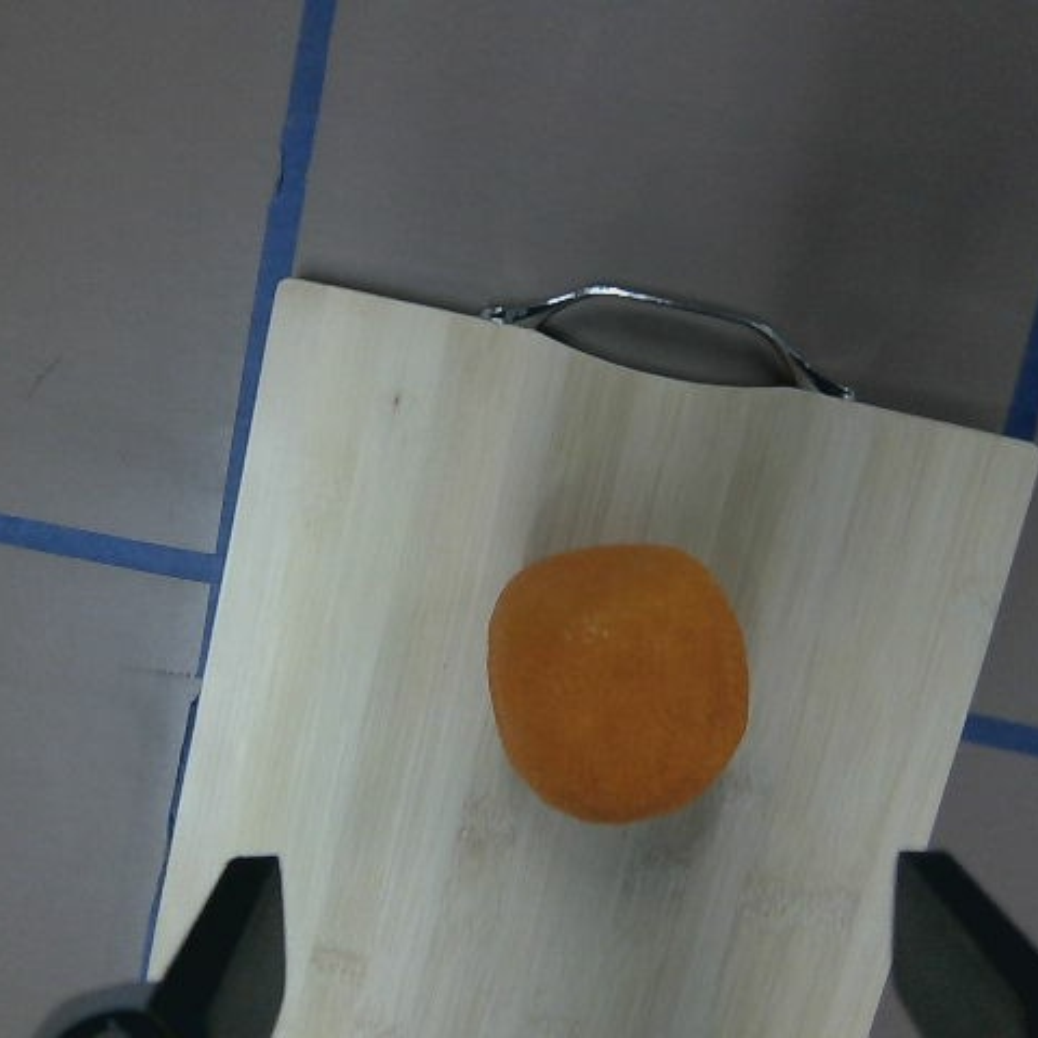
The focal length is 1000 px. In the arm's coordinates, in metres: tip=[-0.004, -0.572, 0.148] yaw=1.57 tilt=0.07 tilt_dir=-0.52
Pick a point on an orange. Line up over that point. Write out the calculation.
Orange: at (617, 671)
Where the gripper would land: (565, 715)
Error right in the image ≈ 0.012 m
Error up in the image ≈ 0.010 m
Image right, in the arm's axes = (cos(yaw), sin(yaw)) = (cos(1.57), sin(1.57)) = (0.001, 1.000)
Image up, in the arm's axes = (-sin(yaw), cos(yaw)) = (-1.000, 0.001)
Move = error right × image right + error up × image up = 0.012 × (0.001, 1.000) + 0.010 × (-1.000, 0.001) = (-0.010, 0.012) m
New position = tip + move = (-0.004, -0.572) + (-0.010, 0.012) = (-0.014, -0.560) m
Length of the move = √((-0.010)² + 0.012²) = 0.016 m
Lined up already (within 0.02 m)? 0.016 < 0.02, so yes
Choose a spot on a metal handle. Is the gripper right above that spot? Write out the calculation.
Metal handle: at (530, 314)
Where the gripper would land: (565, 715)
Error right in the image ≈ -0.008 m
Error up in the image ≈ 0.095 m
Image right, in the arm's axes = (cos(yaw), sin(yaw)) = (cos(1.57), sin(1.57)) = (0.001, 1.000)
Image up, in the arm's axes = (-sin(yaw), cos(yaw)) = (-1.000, 0.001)
Move = error right × image right + error up × image up = -0.008 × (0.001, 1.000) + 0.095 × (-1.000, 0.001) = (-0.095, -0.008) m
New position = tip + move = (-0.004, -0.572) + (-0.095, -0.008) = (-0.099, -0.580) m
Length of the move = √((-0.095)² + (-0.008)²) = 0.095 m
Lined up (within 0.02 m)? 0.095 ≥ 0.02, so no
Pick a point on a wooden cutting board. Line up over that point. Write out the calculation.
Wooden cutting board: at (435, 448)
Where the gripper would land: (565, 715)
Error right in the image ≈ -0.035 m
Error up in the image ≈ 0.058 m
Image right, in the arm's axes = (cos(yaw), sin(yaw)) = (cos(1.57), sin(1.57)) = (0.001, 1.000)
Image up, in the arm's axes = (-sin(yaw), cos(yaw)) = (-1.000, 0.001)
Move = error right × image right + error up × image up = -0.035 × (0.001, 1.000) + 0.058 × (-1.000, 0.001) = (-0.058, -0.035) m
New position = tip + move = (-0.004, -0.572) + (-0.058, -0.035) = (-0.062, -0.607) m
Length of the move = √((-0.058)² + (-0.035)²) = 0.068 m
Lined up already (within 0.02 m)? 0.068 ≥ 0.02, so no
